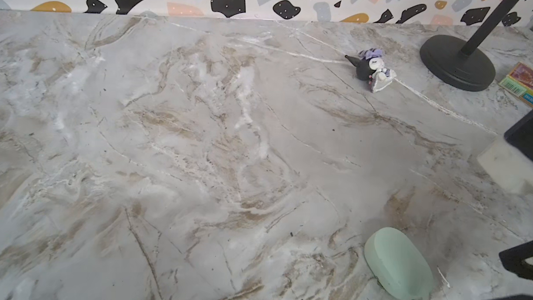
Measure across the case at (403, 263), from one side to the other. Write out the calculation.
Actual span ≈ 4.8 cm
Opposite edges: (378, 281), (420, 252)
Apparent span = √((420 − 378)² + (281 − 252)²) = 51 px
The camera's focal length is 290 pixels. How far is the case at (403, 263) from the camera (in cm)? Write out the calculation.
Distance = focal length × actual span / apparent span = 290 × 4.8 / 51 = 27.3 cm
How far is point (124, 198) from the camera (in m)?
0.27
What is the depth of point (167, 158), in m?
0.30
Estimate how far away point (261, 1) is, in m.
0.48
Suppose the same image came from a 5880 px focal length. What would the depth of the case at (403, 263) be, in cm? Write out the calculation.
Distance = focal length × actual span / apparent span = 5880 × 4.8 / 51 = 553.4 cm
